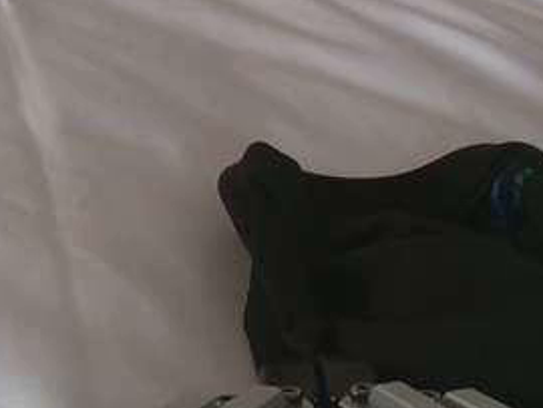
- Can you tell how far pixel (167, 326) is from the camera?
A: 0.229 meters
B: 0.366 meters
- A
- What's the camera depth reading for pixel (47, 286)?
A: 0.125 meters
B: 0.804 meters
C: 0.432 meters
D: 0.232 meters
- D
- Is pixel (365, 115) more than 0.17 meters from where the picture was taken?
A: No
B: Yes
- B
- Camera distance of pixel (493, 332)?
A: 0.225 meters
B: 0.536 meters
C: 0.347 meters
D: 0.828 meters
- A
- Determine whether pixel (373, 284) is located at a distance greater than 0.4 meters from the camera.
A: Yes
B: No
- B
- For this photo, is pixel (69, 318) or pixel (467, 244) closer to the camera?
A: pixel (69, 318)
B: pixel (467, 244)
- A
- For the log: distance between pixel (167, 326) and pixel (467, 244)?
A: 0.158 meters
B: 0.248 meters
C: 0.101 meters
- C
